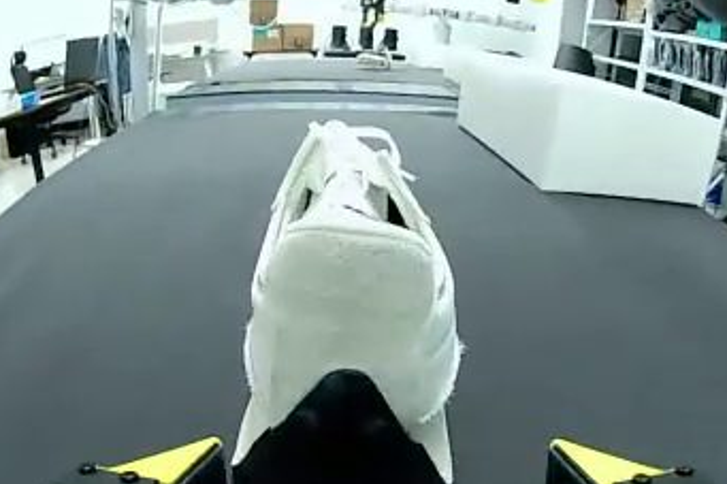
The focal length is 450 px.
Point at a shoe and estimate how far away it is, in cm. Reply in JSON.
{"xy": [350, 312], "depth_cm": 12.5}
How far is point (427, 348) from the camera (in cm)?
13.5
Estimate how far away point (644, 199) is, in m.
0.551
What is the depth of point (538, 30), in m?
4.094
